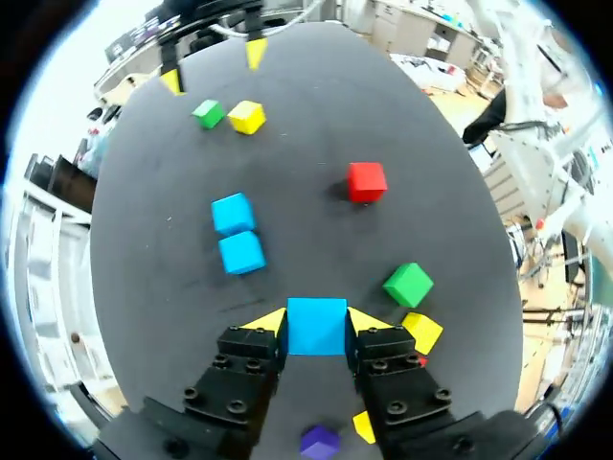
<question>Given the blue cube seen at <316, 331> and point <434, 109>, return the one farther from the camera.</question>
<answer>point <434, 109></answer>
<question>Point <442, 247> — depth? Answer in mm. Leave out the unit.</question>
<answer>198</answer>
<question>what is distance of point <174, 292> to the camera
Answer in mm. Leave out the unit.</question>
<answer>182</answer>
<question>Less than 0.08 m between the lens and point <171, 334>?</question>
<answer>No.</answer>
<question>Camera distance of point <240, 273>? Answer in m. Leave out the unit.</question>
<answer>0.190</answer>
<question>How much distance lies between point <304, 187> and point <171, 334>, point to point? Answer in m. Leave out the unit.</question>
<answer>0.233</answer>
